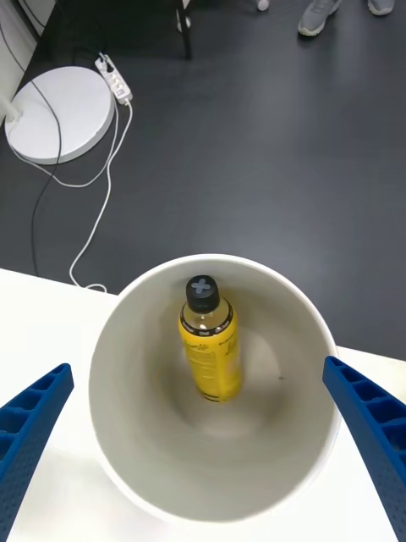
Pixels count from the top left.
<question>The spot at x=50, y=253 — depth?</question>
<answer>1.40 meters</answer>
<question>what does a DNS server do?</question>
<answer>It translates domain names into IP addresses.</answer>
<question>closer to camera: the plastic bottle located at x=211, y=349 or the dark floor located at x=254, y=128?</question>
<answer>The plastic bottle</answer>
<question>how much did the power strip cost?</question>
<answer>can't tell from the photo</answer>
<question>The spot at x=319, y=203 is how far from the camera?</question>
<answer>1.28 meters</answer>
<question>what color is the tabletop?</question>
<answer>white</answer>
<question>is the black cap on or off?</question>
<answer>it's on</answer>
